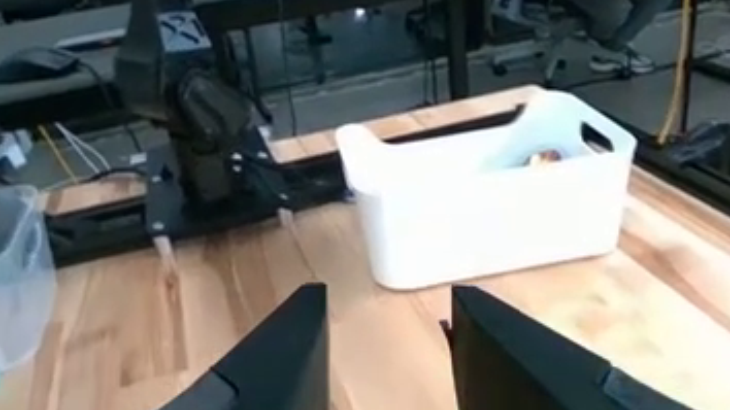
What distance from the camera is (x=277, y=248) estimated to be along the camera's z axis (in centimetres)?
54.7

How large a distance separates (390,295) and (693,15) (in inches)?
91.66

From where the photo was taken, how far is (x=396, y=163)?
0.553 m

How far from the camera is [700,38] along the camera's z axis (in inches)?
137.25

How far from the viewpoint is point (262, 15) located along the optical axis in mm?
927

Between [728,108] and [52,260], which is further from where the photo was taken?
[728,108]

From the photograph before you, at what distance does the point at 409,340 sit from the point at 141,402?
0.168m

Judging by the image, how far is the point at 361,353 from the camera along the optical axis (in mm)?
418

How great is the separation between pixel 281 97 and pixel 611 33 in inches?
65.10

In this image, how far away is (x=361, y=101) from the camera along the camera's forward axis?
3.420m

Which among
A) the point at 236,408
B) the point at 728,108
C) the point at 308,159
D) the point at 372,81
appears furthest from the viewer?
the point at 372,81

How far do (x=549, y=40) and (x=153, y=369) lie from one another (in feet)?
10.652

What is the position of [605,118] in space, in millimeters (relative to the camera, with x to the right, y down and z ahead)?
(178, -65, 505)

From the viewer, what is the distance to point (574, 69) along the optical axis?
333.2 cm

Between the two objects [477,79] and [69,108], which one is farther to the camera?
[477,79]

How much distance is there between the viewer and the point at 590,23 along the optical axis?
3.123m

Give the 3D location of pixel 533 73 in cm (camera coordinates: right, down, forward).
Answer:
(83.9, -66.4, 338.2)

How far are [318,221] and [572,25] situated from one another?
9.877ft

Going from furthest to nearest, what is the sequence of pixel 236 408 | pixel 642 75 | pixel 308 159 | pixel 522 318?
pixel 642 75
pixel 308 159
pixel 522 318
pixel 236 408

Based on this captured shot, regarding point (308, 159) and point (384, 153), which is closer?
point (384, 153)

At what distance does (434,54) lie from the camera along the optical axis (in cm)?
352.2

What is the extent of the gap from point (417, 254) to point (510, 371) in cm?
37.9

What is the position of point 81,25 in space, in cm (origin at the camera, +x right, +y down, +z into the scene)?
(-50.2, -31.8, 115.1)
